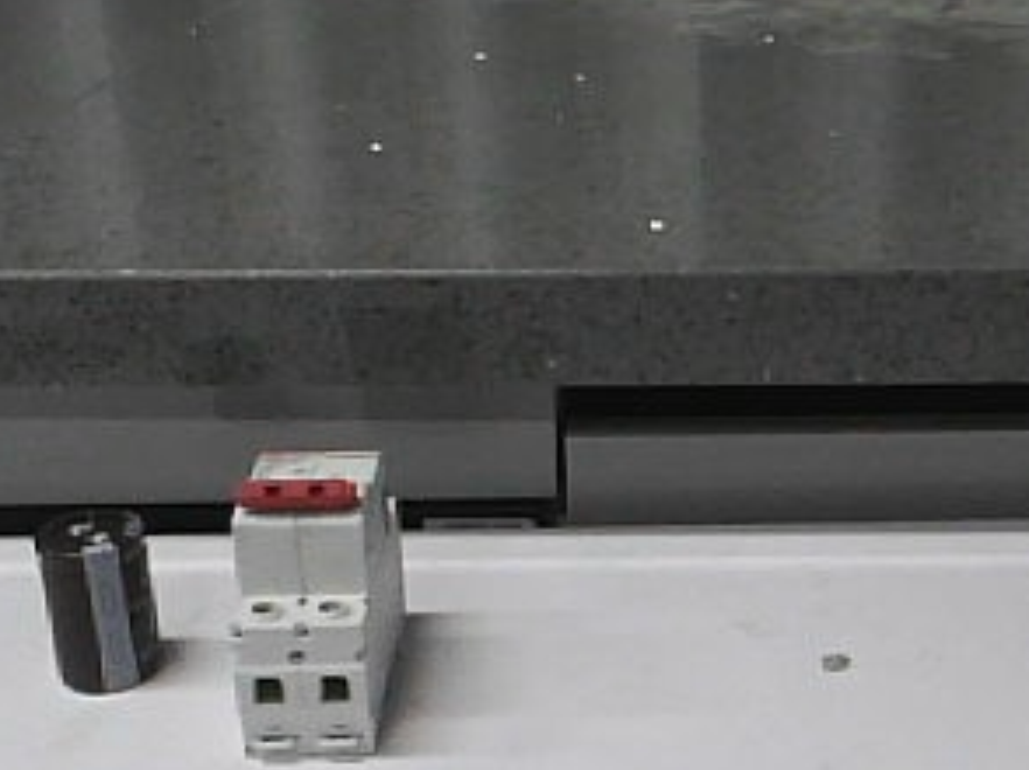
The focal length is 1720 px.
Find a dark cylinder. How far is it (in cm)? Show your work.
Pixel: (99, 600)
Edge pixels: (85, 512), (115, 691)
Apparent span = sqrt((115 - 85)^2 + (691 - 512)^2) = 181 px
Actual span: about 5.1 cm
Distance = focal length * actual span / apparent span = 1720 * 5.1 / 181 = 48.5 cm
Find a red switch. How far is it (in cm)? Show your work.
Pixel: (313, 607)
Edge pixels: (316, 453), (316, 754)
Apparent span = 754 - 453 = 301 px
Actual span: about 8.1 cm
Distance = focal length * actual span / apparent span = 1720 * 8.1 / 301 = 46.3 cm
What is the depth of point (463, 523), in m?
0.581
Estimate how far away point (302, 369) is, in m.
0.557
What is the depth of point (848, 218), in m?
0.586
